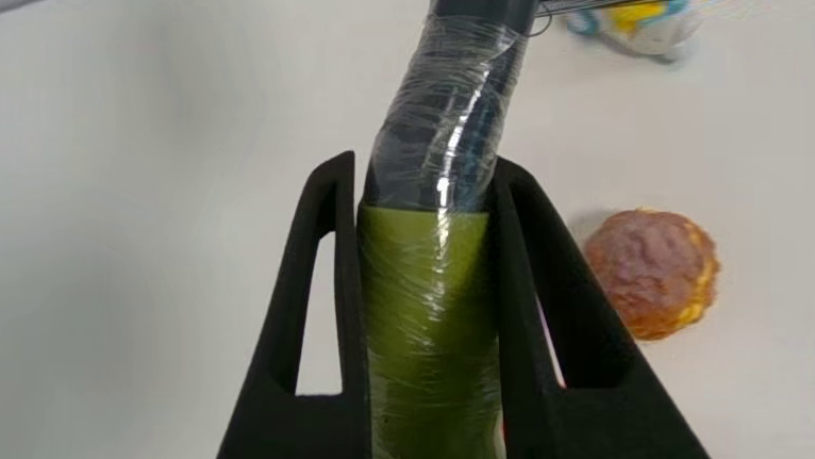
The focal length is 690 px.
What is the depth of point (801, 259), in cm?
42.3
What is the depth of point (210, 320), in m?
0.458
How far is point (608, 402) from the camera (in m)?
0.077
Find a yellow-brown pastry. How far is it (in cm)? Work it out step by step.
Position in the image: (648, 250)
Opposite edges: (629, 211), (687, 324)
Apparent size = √((687 − 629)² + (324 − 211)²) = 127 px
True size ≈ 6.9 cm
Distance from the camera = focal length × true size ÷ apparent size = 690 × 6.9 ÷ 127 = 37.5 cm
